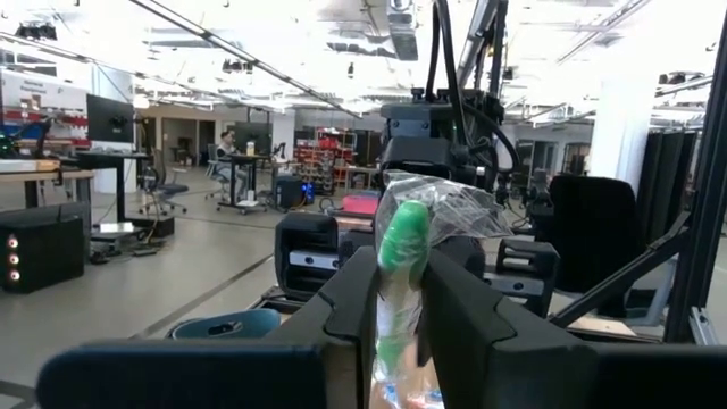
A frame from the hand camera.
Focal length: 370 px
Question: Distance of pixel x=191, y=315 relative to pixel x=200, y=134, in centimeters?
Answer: 420.5

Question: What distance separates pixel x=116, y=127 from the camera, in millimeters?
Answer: 3649

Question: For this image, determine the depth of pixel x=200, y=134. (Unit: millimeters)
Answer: 6037

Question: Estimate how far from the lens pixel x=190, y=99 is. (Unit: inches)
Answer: 230.0

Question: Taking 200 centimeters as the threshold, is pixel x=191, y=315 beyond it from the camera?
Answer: Yep

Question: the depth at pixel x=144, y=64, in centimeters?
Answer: 552.3

